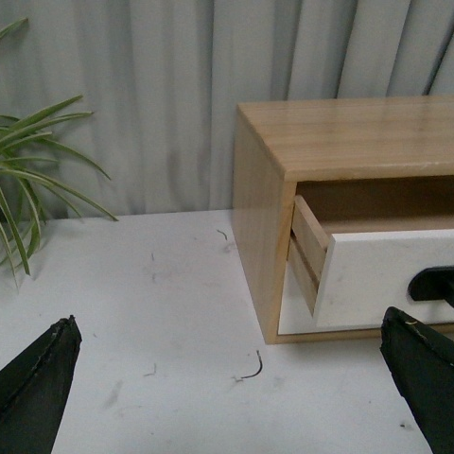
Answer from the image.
how far sideways is the drawer seen at (x=393, y=278) from the tool tip
Report lengths in meters.
Answer:
The off-center distance of the drawer seen at (x=393, y=278) from the gripper centerline is 0.137 m right.
Distance the end effector must still advance to draw even with the drawer seen at (x=393, y=278) in meters?
Answer:
Ignoring sideways offset, the drawer seen at (x=393, y=278) is ahead of the fingertips along the gripper's axis by 0.133 m.
